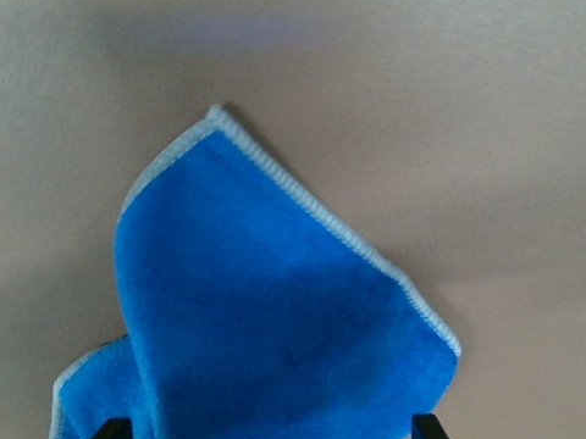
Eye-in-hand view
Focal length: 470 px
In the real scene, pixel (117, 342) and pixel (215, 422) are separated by 8.6 centimeters, point to point.
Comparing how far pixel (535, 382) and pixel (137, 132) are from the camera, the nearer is pixel (137, 132).
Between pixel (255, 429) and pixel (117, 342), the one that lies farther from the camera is pixel (117, 342).
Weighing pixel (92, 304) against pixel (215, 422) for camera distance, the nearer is pixel (215, 422).
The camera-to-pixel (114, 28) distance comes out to 16.4 centimeters.
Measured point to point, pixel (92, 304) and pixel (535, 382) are 21.4 centimeters apart.
